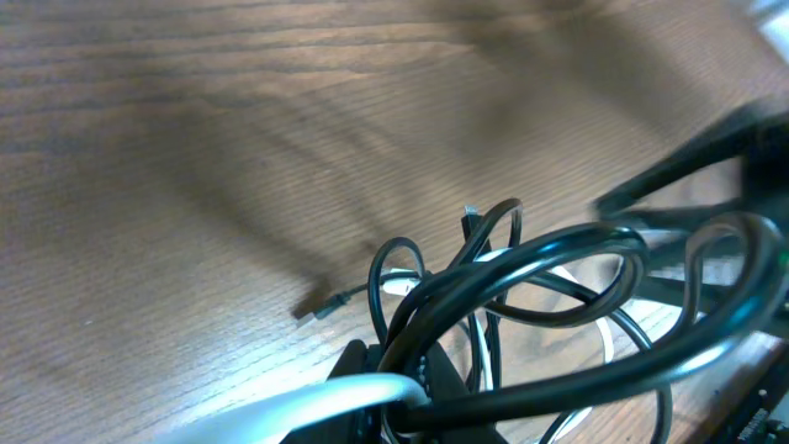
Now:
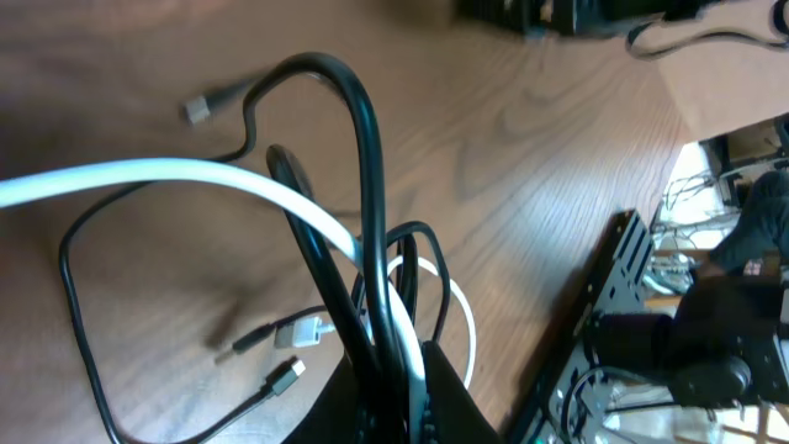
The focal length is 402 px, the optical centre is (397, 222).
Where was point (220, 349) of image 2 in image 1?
hidden
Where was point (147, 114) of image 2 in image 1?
[396, 131]
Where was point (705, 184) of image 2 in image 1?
out of view
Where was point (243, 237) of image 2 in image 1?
[446, 250]
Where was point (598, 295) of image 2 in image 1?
[780, 404]
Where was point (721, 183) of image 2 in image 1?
out of view
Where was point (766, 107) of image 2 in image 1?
out of view
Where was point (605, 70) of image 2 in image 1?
out of view
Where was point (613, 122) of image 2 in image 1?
out of view
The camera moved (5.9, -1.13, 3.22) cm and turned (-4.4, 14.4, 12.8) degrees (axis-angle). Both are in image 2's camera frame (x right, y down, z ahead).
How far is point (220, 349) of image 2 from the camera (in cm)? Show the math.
Match in image 1: hidden, so can't triangulate
Depth by eye ~ 22.4 cm
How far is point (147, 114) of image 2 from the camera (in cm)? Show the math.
Match in image 1: (396, 131)
Lens distortion: small
Corrected for the turn = (396, 131) rotated by (4.4, -14.4, -12.8) degrees = (267, 108)
Parallax in x = 267 - 147 = 120 px
Pixels from centre = 267 - 397 = -130 px
Depth = (focal length * move right - pixels from centre * move ahead) / parallax = (402 * 5.9 - (-130) * 3.22) / 120 = (2371.8 - (-418.6)) / 120 = 2790.4 / 120 = 23.3 cm
